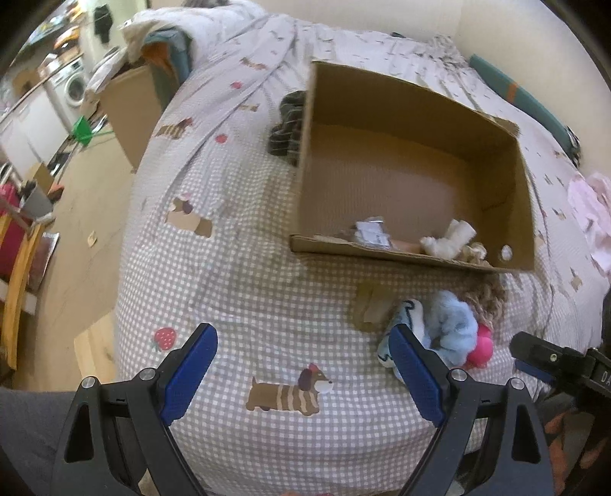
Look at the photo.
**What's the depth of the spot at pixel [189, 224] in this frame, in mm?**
244 mm

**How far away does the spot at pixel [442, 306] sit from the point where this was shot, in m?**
0.175 m

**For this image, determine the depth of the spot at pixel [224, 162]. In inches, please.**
11.7 in

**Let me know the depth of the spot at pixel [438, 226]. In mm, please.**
267 mm

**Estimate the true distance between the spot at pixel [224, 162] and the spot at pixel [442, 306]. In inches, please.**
12.4 in

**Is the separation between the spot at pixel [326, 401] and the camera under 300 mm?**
Yes

